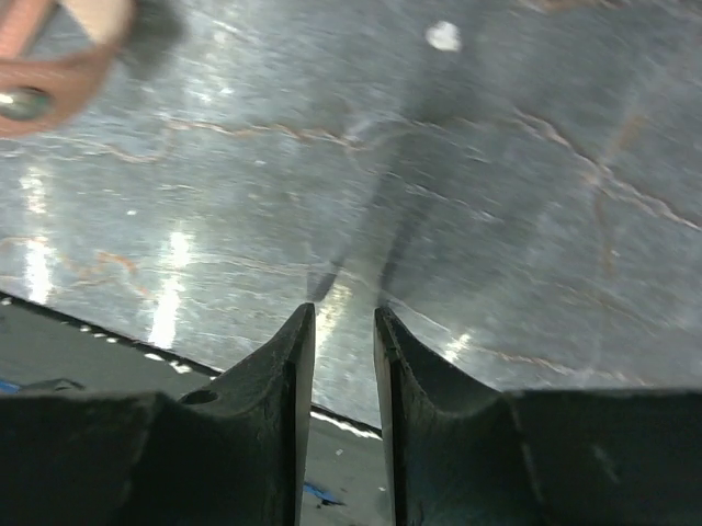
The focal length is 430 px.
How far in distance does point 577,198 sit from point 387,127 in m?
0.058

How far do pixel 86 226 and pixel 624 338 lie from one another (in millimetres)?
193

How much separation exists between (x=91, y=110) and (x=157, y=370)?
113 millimetres

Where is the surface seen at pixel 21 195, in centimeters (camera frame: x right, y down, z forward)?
(-11.2, -2.4, 14.5)

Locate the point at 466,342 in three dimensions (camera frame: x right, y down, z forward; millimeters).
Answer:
(44, 29, 159)

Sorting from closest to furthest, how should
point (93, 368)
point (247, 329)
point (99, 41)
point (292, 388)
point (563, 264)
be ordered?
point (292, 388) → point (99, 41) → point (563, 264) → point (247, 329) → point (93, 368)

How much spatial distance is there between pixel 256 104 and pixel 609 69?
0.296 feet

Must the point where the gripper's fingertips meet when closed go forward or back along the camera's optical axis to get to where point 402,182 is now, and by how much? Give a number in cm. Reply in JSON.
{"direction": "back", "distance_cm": 2.3}

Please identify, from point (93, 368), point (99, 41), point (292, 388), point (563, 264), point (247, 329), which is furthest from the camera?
point (93, 368)

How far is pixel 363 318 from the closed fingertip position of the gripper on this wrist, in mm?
12

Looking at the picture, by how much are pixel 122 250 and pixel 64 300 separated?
4.3 cm

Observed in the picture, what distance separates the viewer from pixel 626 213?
0.406 ft

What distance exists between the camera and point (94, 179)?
138 mm

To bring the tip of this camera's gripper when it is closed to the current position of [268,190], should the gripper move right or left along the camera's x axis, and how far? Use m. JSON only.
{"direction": "left", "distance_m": 0.023}

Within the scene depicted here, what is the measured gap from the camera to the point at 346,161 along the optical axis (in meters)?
0.125

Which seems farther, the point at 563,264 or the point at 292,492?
the point at 563,264

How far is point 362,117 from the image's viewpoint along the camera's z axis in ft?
0.384

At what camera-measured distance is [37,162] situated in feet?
0.448

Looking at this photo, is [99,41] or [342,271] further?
[342,271]

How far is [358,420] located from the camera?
19.4 cm

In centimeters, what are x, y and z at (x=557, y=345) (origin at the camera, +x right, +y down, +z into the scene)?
(7.6, 3.0, 15.5)

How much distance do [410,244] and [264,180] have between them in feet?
0.164

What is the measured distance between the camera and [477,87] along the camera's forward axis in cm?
10.9

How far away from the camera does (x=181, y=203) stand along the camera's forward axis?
139 millimetres

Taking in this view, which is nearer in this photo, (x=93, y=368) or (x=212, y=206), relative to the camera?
(x=212, y=206)

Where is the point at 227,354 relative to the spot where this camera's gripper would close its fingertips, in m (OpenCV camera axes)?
(-0.048, 0.020, 0.029)

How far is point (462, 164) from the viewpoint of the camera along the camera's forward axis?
0.121 meters
